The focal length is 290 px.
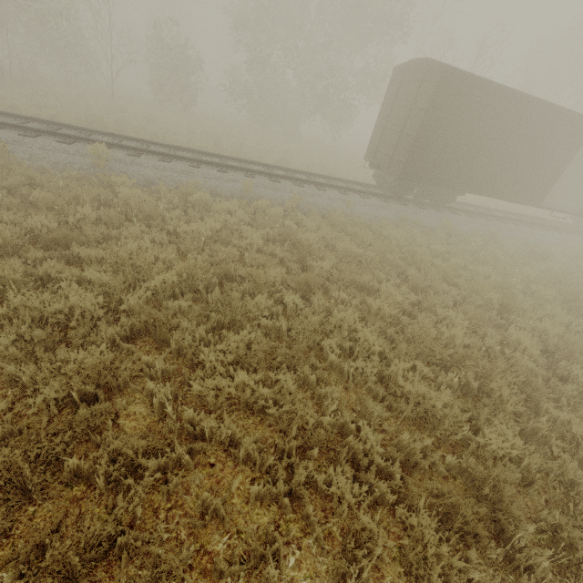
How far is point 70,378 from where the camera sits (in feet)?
11.3

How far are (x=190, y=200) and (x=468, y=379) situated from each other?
797 centimetres

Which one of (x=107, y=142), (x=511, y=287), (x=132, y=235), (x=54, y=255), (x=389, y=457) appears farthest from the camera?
(x=107, y=142)

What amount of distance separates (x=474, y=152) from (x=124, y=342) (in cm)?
1368

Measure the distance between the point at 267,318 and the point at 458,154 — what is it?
10951mm

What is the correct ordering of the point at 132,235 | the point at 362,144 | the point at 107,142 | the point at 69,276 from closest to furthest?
the point at 69,276
the point at 132,235
the point at 107,142
the point at 362,144

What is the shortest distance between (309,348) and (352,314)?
0.99m

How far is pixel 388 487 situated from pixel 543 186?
15.9 meters

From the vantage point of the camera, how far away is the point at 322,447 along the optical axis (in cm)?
369

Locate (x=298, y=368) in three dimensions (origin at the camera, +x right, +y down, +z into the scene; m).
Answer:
(0.10, 1.11, 4.19)

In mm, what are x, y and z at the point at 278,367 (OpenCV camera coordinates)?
(-209, 1202, 4605)

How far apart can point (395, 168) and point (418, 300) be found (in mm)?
7059

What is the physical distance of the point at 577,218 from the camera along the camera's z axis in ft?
58.9

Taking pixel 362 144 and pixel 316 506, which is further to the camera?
pixel 362 144

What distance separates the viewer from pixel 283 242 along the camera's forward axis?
8008mm

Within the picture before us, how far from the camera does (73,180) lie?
8.34m

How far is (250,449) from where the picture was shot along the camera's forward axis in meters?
3.19

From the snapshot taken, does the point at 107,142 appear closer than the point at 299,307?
No

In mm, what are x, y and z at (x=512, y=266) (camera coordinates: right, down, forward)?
(8058, -914, 10633)

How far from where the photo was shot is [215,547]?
2676 mm

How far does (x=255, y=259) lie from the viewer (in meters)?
6.71

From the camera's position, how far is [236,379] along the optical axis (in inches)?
139
